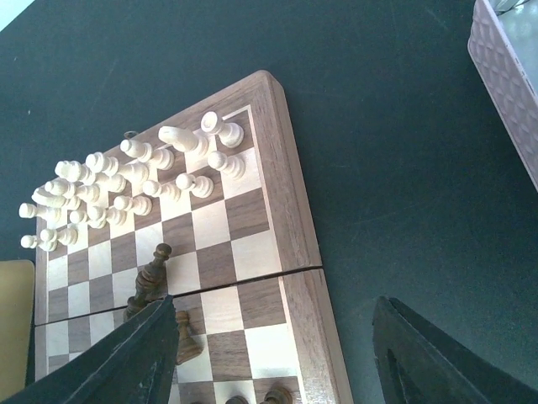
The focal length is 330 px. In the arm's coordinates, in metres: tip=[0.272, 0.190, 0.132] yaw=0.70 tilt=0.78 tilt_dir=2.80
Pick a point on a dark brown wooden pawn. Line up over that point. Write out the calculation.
Dark brown wooden pawn: at (189, 349)
Going straight down, the gripper lands at: (363, 291)
Offset right in the image: about -0.105 m
Offset up in the image: about -0.037 m
Image right, in the arm's axes = (cos(yaw), sin(yaw)) = (cos(0.70), sin(0.70)) = (0.765, 0.644)
Image up, in the arm's axes = (-sin(yaw), cos(yaw)) = (-0.644, 0.765)
Move = offset right * image right + offset up * image up = -0.105 * (0.765, 0.644) + (-0.037) * (-0.644, 0.765) = (-0.056, -0.096) m
Goal = tip + move = (0.272, 0.190) + (-0.056, -0.096) = (0.216, 0.094) m
Length of the move = sqrt((-0.056)^2 + (-0.096)^2) = 0.111 m
Lined up already (within 0.02 m)? 0.111 >= 0.02, so no
